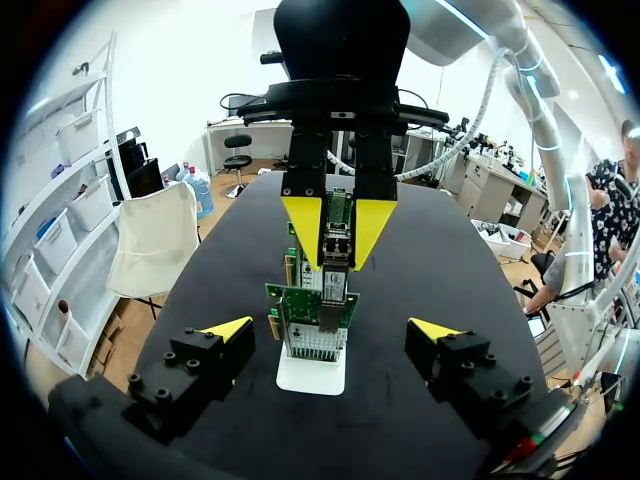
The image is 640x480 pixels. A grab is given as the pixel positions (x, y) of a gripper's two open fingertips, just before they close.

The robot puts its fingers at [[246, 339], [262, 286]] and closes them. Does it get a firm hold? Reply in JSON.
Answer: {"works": false, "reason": "blocked"}

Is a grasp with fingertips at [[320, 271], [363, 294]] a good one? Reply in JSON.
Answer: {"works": true}

